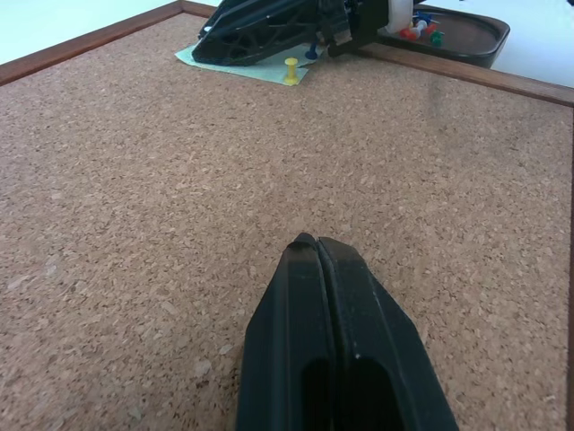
In this image, the spot at (87,74) is behind the spot at (387,151) by roughly 4.1 cm.
Of the spot at (183,365) and the spot at (541,195), the camera is closer to the spot at (183,365).
Measured from the camera, the spot at (378,143) is 15.2 cm away.
Of the spot at (204,260) and the spot at (182,410), the lower depth value goes to the spot at (182,410).
The vector from the spot at (204,260) to the spot at (183,365) has a length of 3.1 cm.
As the crow flies, the spot at (378,143) to the spot at (387,151) is 0.6 cm.
